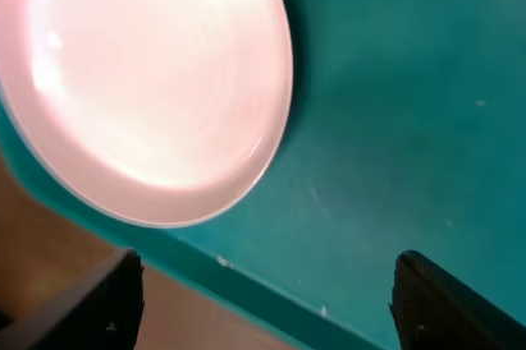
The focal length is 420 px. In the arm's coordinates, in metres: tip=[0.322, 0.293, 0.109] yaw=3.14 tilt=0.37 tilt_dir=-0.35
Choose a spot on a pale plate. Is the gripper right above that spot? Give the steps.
Pale plate: pixel (137, 32)
Going straight down, the gripper lands at: (348, 126)
Error right in the image ≈ -0.113 m
Error up in the image ≈ 0.040 m
Image right, in the arm's axes = (cos(yaw), sin(yaw)) = (cos(3.14), sin(3.14)) = (-1.000, 0.002)
Image up, in the arm's axes = (-sin(yaw), cos(yaw)) = (-0.002, -1.000)
Move = error right × image right + error up × image up = -0.113 × (-1.000, 0.002) + 0.040 × (-0.002, -1.000) = (0.113, -0.040) m
Target = tip + move = (0.322, 0.293) + (0.113, -0.040) = (0.435, 0.253) m
Distance to move = √(0.113² + (-0.040)²) = 0.120 m
Lined up (within 0.02 m)? 0.120 ≥ 0.02, so no
